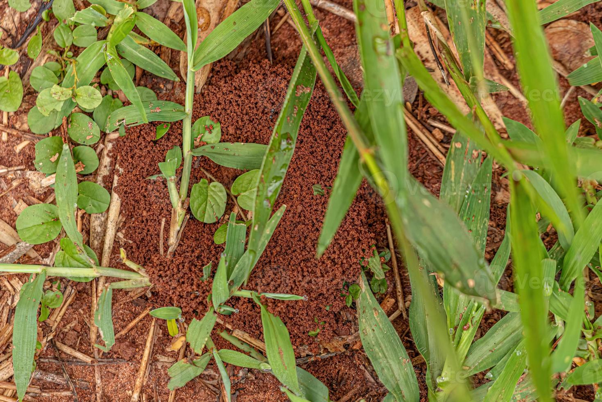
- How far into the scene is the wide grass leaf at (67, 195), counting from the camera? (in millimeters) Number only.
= 187
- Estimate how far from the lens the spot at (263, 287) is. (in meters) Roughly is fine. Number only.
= 0.18
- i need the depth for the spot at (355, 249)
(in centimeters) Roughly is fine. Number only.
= 19
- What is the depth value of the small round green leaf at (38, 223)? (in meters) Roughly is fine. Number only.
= 0.19
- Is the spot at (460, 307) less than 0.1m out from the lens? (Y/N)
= N
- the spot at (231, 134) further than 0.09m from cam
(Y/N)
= Y
